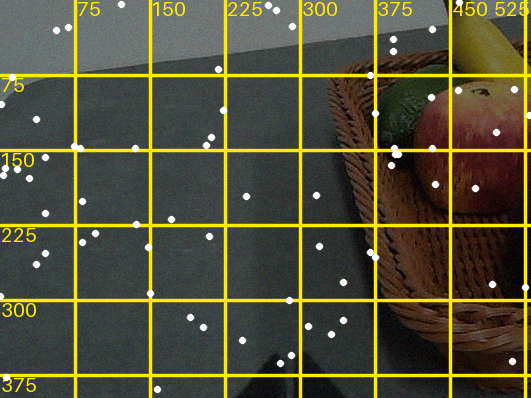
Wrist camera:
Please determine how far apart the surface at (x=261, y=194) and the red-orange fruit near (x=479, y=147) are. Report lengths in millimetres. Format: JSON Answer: {"value_mm": 158}
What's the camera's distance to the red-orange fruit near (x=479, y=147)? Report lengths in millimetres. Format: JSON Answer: {"value_mm": 313}
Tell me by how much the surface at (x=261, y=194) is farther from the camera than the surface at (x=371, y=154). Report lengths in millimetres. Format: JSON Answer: {"value_mm": 102}
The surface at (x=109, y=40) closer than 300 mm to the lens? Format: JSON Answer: {"value": false}
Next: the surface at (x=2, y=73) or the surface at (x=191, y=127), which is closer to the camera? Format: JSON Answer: {"value": "surface at (x=191, y=127)"}
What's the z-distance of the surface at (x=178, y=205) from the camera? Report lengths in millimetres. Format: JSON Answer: {"value_mm": 424}
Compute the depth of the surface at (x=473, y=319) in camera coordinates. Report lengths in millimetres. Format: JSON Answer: {"value_mm": 206}
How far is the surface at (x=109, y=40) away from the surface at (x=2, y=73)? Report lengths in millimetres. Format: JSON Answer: {"value_mm": 129}
